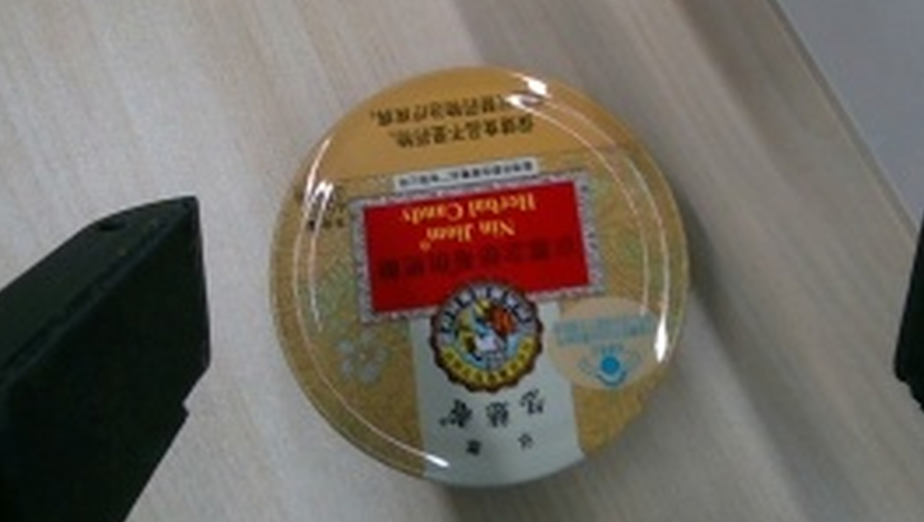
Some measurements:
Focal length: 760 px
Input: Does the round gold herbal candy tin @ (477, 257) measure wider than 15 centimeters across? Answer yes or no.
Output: No
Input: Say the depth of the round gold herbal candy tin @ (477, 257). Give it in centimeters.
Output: About 12.7 centimeters
